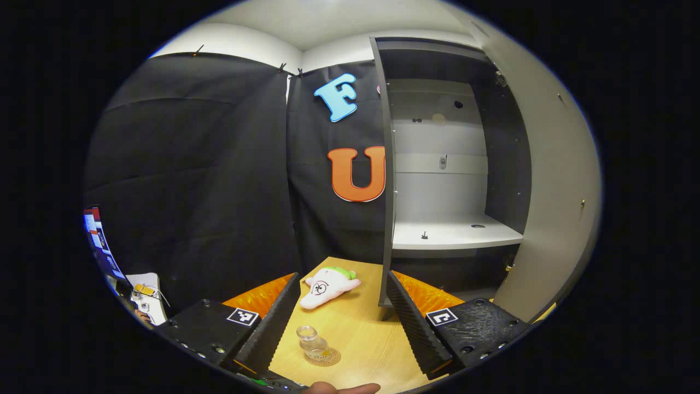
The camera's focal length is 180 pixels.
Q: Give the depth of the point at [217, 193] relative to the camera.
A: The z-distance from the camera to the point at [217, 193] is 609 mm.
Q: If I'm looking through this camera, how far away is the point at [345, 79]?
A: Relative to the camera, the point at [345, 79] sits at a depth of 758 mm.
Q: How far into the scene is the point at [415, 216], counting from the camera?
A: Seen from the camera, the point at [415, 216] lies at a depth of 541 mm.
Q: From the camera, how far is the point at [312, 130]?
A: Along the camera's viewing axis, the point at [312, 130] is 849 mm out.
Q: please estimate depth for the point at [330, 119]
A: The distance between the camera and the point at [330, 119] comes out to 827 mm.
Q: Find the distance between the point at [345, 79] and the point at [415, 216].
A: Going straight from the point at [345, 79] to the point at [415, 216] covers 887 mm.
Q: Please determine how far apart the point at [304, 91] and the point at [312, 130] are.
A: The point at [304, 91] and the point at [312, 130] sit about 330 mm from each other.
